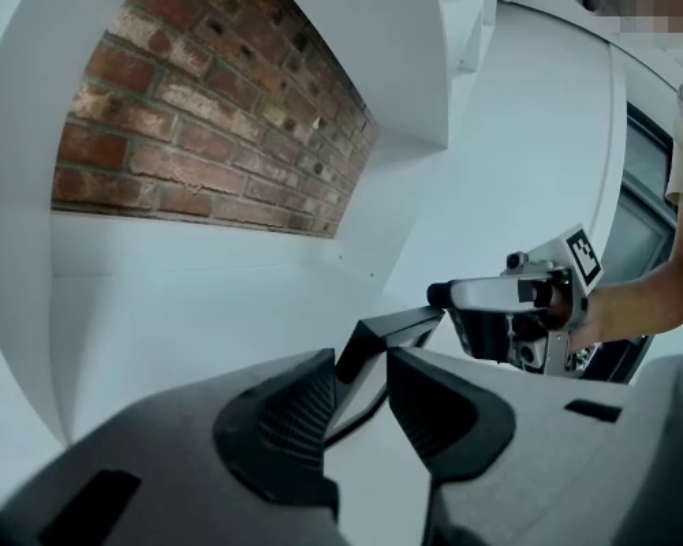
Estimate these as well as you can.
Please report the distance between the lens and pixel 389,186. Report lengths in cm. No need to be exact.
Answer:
Somewhere near 62 cm.
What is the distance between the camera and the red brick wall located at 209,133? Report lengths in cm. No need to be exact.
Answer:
Close to 30 cm.
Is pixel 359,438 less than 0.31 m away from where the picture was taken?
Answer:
Yes
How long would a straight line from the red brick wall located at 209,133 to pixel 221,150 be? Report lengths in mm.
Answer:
Around 44 mm.
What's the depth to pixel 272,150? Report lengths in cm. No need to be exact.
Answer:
It's 43 cm away.
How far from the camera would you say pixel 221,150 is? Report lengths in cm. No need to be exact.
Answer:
34 cm, roughly.
